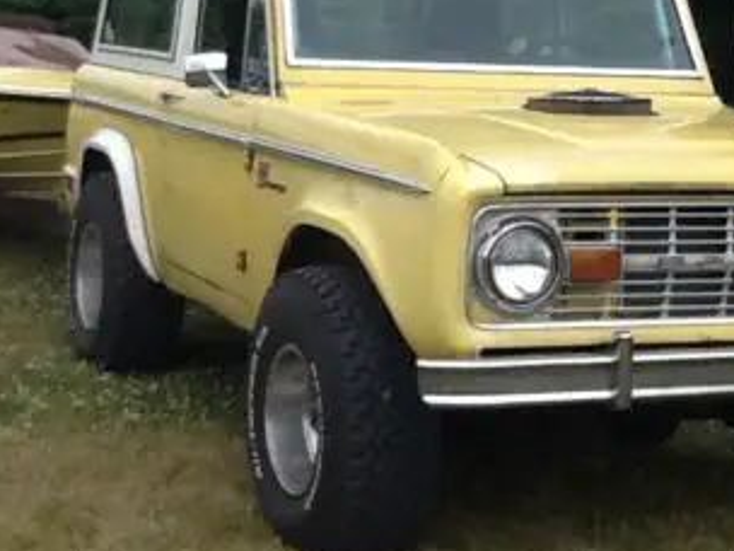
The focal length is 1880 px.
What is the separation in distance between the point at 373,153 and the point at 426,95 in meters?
1.00

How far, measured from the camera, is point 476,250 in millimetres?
4832

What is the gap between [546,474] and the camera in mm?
6275

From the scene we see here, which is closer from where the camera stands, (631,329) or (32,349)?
(631,329)

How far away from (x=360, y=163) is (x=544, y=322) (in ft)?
2.31

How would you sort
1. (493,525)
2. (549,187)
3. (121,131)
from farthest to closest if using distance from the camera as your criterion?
(121,131)
(493,525)
(549,187)

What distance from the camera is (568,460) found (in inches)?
254

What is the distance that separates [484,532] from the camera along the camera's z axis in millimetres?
5646

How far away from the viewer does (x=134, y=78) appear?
7.36 meters

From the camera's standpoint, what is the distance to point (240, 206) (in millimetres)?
6147

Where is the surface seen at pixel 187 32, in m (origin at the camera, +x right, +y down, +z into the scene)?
(-0.66, -0.89, 6.88)

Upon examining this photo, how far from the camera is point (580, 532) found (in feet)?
18.7

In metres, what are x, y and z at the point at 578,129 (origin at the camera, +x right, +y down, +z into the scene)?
(0.61, -0.42, 5.49)

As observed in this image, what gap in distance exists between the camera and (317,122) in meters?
5.57

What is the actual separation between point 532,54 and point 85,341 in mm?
2345

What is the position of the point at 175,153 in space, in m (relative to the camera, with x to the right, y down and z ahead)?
(-0.69, -0.44, 6.77)

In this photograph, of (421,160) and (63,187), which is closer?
(421,160)

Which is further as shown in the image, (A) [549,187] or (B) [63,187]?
(B) [63,187]

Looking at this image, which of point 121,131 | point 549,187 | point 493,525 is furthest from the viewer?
point 121,131

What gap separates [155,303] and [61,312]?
156 cm

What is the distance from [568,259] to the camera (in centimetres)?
493

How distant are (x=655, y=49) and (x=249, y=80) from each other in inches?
57.4

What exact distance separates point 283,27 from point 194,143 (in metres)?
0.63
